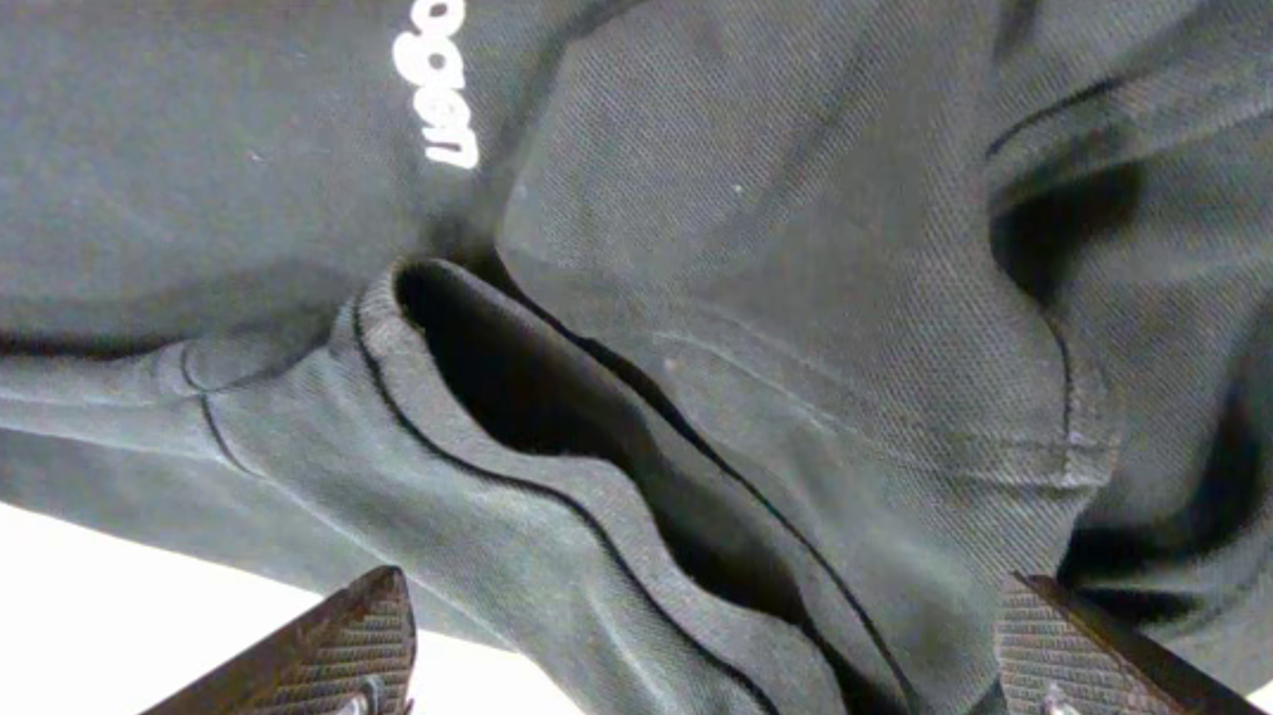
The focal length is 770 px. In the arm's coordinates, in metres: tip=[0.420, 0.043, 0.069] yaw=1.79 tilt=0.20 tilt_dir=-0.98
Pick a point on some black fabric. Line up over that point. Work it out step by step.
Black fabric: at (936, 279)
Going straight down, the gripper lands at: (787, 341)
Gap right in the image ~ 0.027 m
Gap up in the image ~ 0.016 m
Image right, in the arm's axes = (cos(yaw), sin(yaw)) = (cos(1.79), sin(1.79)) = (-0.217, 0.976)
Image up, in the arm's axes = (-sin(yaw), cos(yaw)) = (-0.976, -0.217)
Move = gap right * image right + gap up * image up = 0.027 * (-0.217, 0.976) + 0.016 * (-0.976, -0.217) = (-0.021, 0.023) m
Goal = tip + move = (0.420, 0.043) + (-0.021, 0.023) = (0.399, 0.066) m
Length of the move = sqrt((-0.021)**2 + 0.023**2) = 0.031 m
Lined up to begin with (within 0.02 m)? 0.031 >= 0.02, so no
